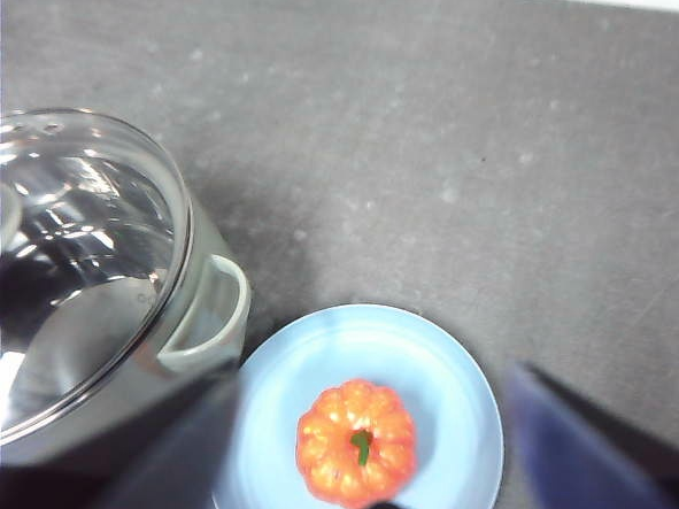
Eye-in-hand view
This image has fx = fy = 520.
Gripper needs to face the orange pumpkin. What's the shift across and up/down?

left by 0.012 meters / down by 0.137 meters

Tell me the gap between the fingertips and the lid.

roughly 0.331 meters

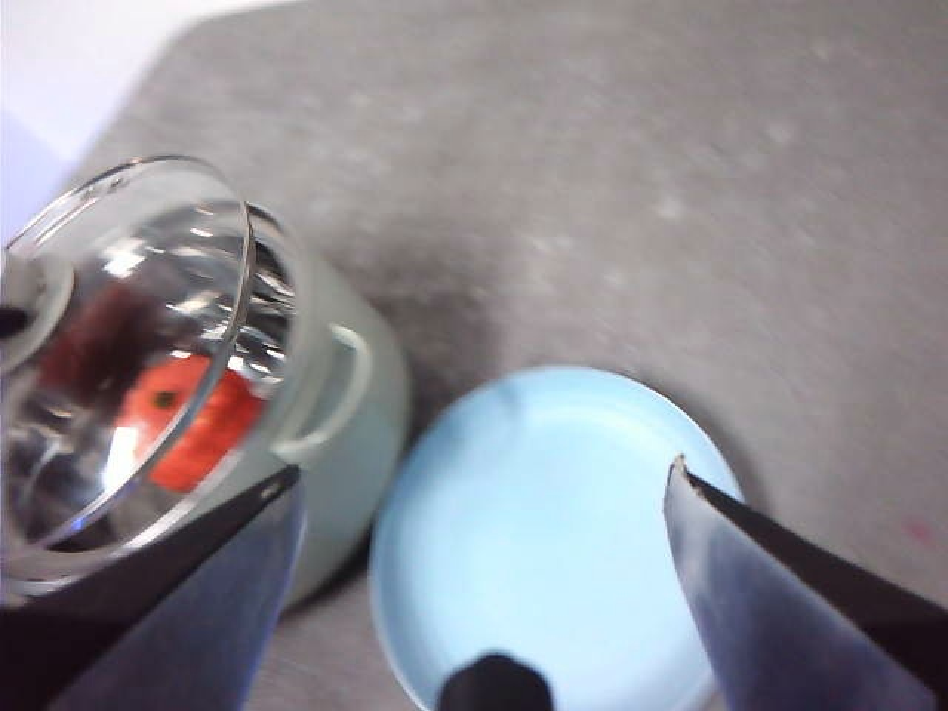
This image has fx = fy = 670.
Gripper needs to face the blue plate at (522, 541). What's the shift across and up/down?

right by 0.021 meters / down by 0.159 meters

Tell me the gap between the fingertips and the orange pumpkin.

roughly 0.317 meters

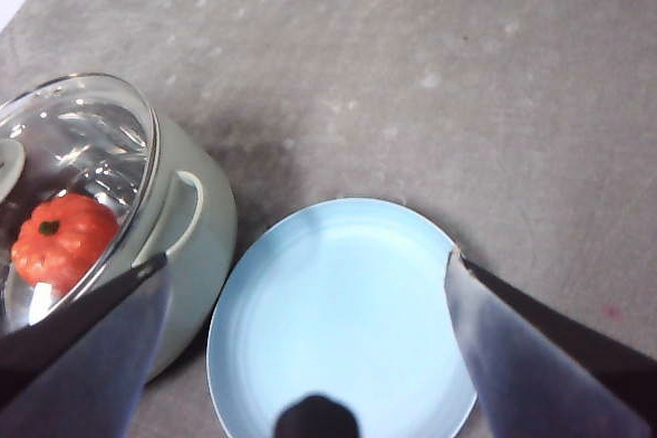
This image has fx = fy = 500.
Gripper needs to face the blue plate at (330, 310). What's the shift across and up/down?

right by 0.017 meters / down by 0.162 meters

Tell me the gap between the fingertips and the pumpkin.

roughly 0.299 meters

